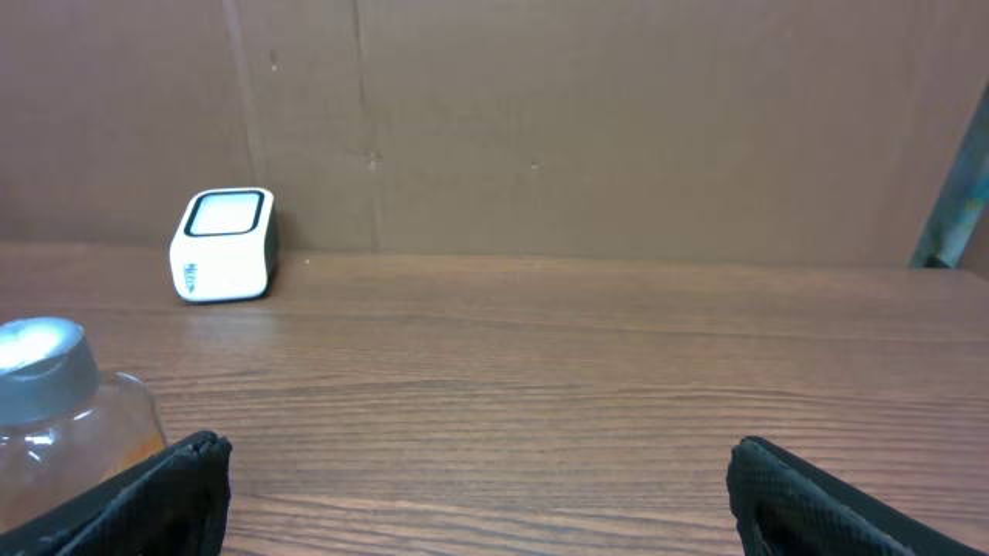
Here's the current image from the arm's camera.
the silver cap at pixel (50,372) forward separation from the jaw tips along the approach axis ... 6.4 centimeters
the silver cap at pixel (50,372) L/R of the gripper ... left
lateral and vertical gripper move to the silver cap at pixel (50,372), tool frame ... left: 14.7 centimeters, then down: 2.7 centimeters
